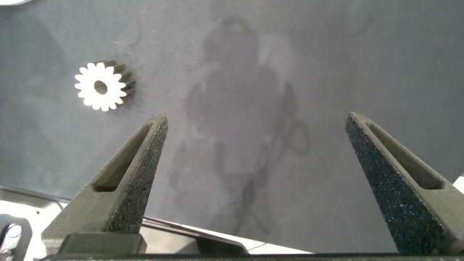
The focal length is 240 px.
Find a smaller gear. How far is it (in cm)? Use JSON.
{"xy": [105, 84], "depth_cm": 25.3}
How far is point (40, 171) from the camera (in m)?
0.312
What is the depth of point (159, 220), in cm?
34.6
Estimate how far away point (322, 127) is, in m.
0.295
